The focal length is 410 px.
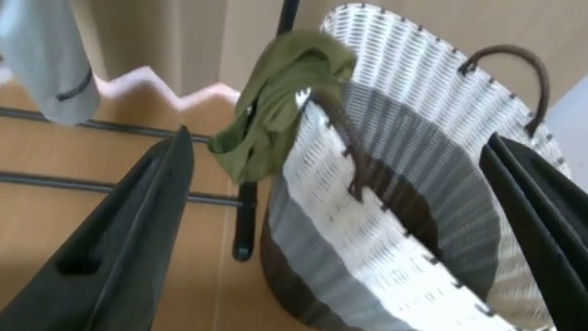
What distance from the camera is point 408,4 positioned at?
34.93 inches

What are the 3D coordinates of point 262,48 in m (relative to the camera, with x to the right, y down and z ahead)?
(-0.073, -0.278, 0.970)

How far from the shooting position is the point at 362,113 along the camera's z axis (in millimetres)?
830

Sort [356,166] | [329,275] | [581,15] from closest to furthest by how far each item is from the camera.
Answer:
[356,166] → [329,275] → [581,15]

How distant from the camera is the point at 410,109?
0.765m

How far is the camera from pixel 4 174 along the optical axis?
812 mm

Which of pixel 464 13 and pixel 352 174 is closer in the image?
pixel 352 174

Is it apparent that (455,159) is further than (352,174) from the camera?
Yes

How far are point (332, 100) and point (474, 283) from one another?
39.2 centimetres

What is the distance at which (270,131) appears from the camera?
0.510 metres

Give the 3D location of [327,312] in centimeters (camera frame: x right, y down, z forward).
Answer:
(5.9, 25.3, 69.1)

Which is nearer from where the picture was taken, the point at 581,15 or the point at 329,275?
the point at 329,275

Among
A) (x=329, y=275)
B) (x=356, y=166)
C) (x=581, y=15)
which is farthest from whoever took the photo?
(x=581, y=15)

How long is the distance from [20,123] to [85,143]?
140 millimetres

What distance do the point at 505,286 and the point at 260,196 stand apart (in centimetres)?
54.6

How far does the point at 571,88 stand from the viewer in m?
1.031

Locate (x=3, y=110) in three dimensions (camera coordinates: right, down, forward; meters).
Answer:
(-0.619, -0.116, 0.879)

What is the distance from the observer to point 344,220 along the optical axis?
50.6 centimetres

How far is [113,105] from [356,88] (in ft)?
1.852

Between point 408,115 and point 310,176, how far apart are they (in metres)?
0.331

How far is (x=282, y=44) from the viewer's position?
18.83 inches

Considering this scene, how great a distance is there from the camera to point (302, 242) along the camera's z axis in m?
0.625

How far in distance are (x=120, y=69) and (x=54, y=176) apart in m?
0.308
